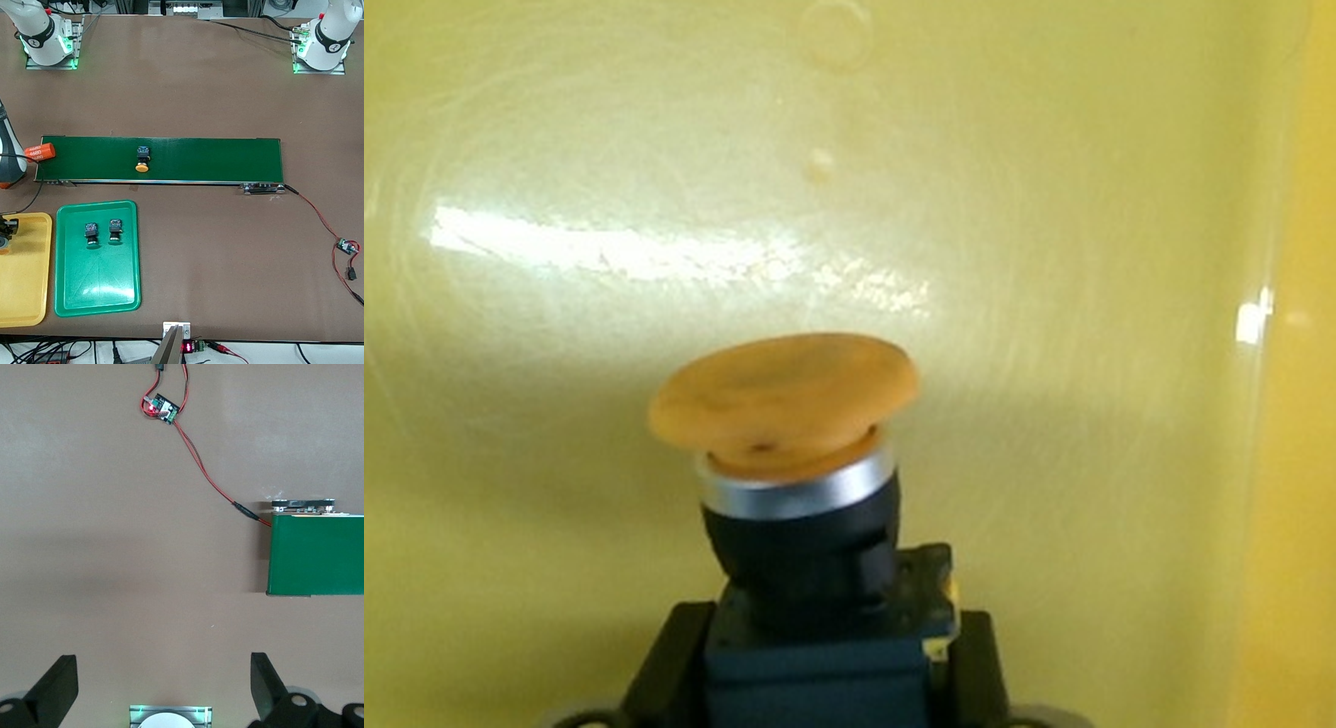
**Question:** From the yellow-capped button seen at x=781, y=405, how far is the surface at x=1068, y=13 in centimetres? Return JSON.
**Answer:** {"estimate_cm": 12.9}

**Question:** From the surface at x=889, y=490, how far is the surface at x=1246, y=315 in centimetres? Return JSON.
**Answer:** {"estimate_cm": 12.3}

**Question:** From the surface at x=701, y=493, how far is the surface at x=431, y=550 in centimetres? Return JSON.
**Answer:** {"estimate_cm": 8.6}

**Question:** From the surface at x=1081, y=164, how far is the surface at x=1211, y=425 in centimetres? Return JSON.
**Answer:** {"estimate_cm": 6.8}

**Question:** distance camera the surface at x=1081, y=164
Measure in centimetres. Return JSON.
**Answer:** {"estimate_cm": 21.0}

